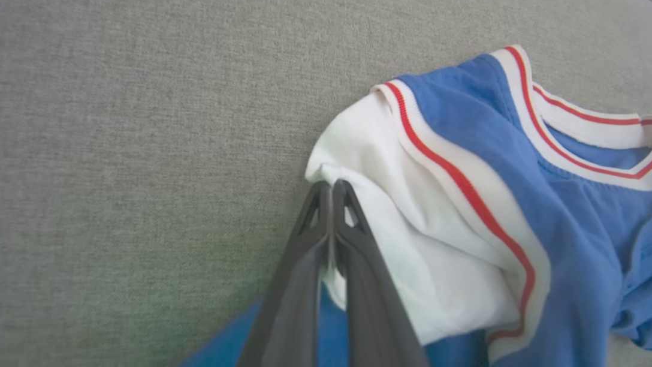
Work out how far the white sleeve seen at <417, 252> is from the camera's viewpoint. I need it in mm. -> ~117 millimeters
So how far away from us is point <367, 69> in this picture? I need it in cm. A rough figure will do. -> ~15 centimeters
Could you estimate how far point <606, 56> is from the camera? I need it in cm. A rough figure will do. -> ~22 centimeters
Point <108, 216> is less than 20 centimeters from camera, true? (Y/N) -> Y
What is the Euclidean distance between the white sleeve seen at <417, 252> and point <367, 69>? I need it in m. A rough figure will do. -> ~0.09 meters
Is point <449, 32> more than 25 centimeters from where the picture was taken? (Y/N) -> N
